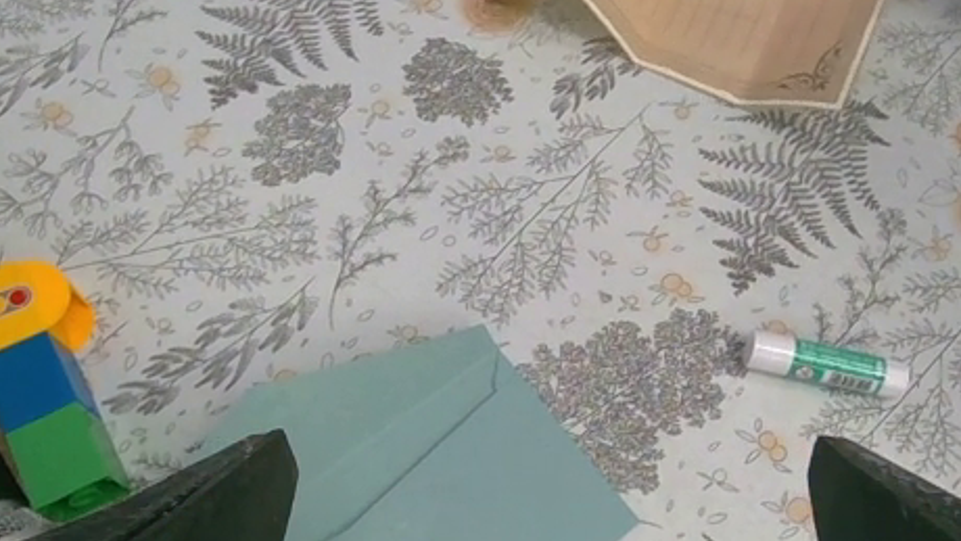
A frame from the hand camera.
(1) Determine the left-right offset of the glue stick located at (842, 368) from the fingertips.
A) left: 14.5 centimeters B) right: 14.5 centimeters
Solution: B)
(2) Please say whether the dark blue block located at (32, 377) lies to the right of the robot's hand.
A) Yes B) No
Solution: B)
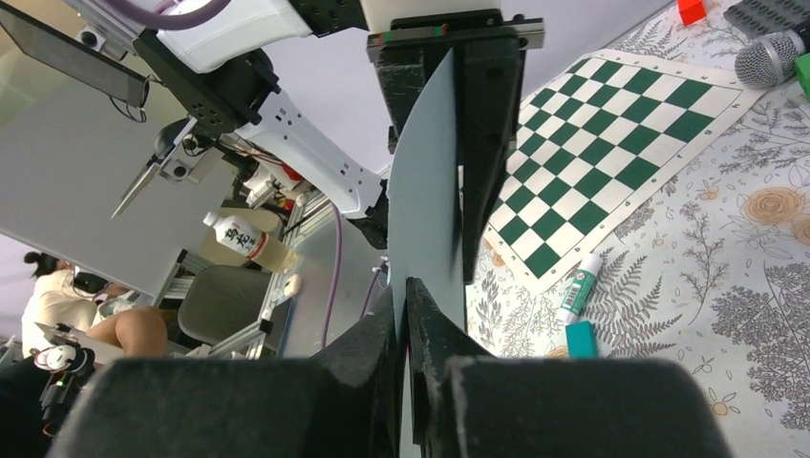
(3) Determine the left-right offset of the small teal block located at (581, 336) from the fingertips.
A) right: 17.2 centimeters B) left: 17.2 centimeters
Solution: A)
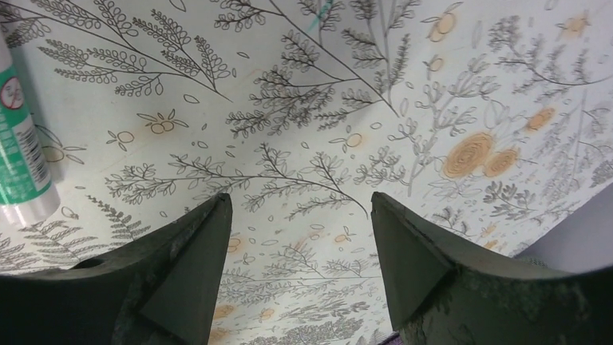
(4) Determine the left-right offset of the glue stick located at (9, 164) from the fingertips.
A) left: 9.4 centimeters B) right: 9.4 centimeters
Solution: A)
